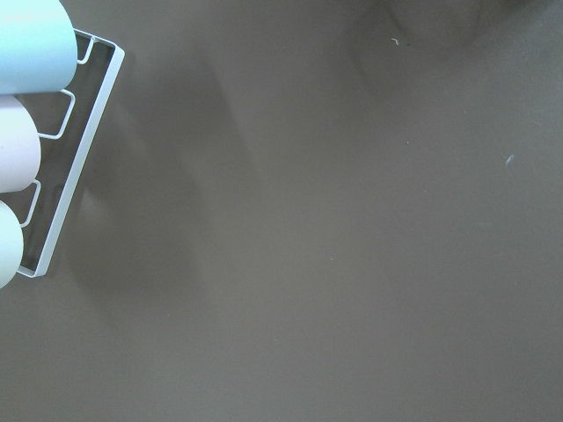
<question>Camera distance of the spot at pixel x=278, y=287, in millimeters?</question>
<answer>I'd say 355 millimeters.</answer>
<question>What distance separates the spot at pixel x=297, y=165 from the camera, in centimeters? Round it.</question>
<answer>I'd estimate 36 centimeters.</answer>
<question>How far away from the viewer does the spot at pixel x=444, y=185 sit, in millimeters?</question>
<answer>It's roughly 338 millimeters from the lens.</answer>
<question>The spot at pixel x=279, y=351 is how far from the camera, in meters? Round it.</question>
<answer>Close to 0.35 meters.</answer>
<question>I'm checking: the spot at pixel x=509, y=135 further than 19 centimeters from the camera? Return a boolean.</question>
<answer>true</answer>
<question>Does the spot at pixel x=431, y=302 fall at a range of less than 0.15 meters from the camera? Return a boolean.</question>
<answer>false</answer>
